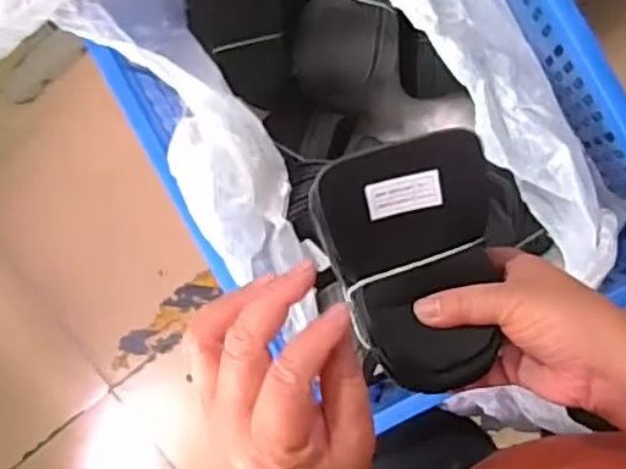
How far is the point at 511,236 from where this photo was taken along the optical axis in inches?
28.57

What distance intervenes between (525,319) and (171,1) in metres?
0.580

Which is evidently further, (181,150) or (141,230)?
(141,230)

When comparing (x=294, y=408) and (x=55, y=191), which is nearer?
(x=294, y=408)

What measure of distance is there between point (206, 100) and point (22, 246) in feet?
2.995

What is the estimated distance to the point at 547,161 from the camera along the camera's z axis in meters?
0.669

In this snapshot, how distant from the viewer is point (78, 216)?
4.596 ft

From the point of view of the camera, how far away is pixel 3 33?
0.493 metres

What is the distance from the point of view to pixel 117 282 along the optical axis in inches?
55.47

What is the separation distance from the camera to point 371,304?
0.393 metres

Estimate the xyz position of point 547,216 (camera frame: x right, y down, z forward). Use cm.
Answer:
(24.1, -1.8, 71.7)

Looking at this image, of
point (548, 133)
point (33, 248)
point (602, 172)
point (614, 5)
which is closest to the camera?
point (548, 133)

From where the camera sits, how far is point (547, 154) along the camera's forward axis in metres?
0.666

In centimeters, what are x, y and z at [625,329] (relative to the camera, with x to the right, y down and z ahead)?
(15.9, 4.8, 35.2)

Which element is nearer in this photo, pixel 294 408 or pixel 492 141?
pixel 294 408

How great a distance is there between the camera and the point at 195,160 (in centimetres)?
68.1

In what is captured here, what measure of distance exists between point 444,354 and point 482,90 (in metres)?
0.326

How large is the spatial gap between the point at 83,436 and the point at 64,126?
0.630 meters

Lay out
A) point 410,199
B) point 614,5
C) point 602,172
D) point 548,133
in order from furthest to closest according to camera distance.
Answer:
1. point 614,5
2. point 602,172
3. point 548,133
4. point 410,199

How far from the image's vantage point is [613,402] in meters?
0.361

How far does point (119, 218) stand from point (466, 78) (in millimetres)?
922

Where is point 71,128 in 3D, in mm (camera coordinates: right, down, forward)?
(-460, -201, 1350)

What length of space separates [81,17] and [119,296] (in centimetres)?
82.9
